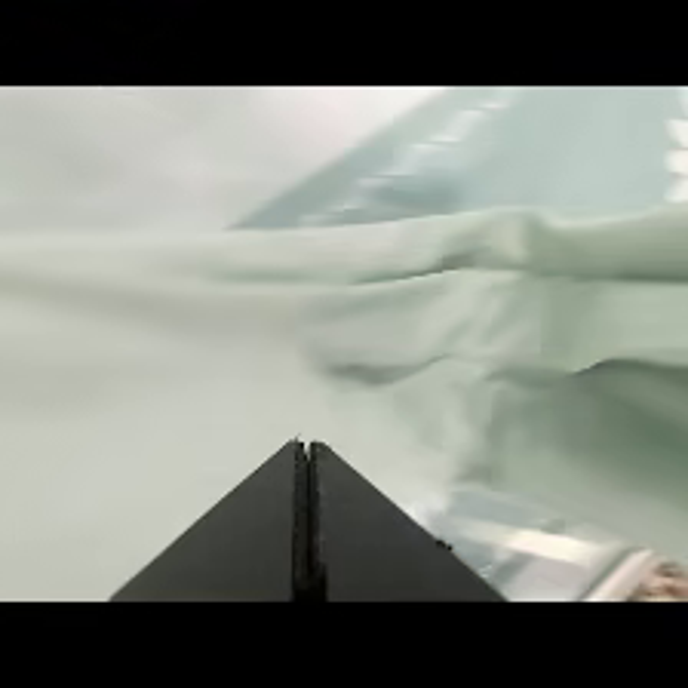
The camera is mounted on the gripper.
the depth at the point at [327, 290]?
Around 36 centimeters.
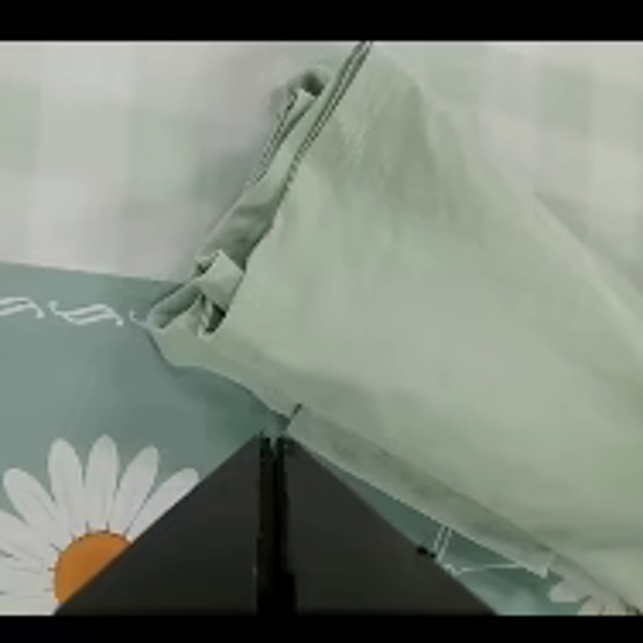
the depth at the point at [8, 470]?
Around 34 centimeters.
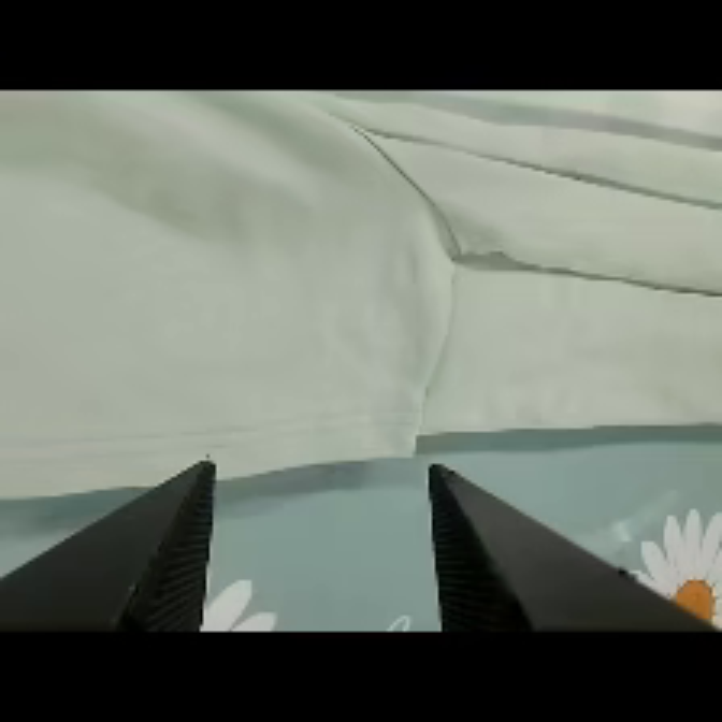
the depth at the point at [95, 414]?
Around 30 centimeters.
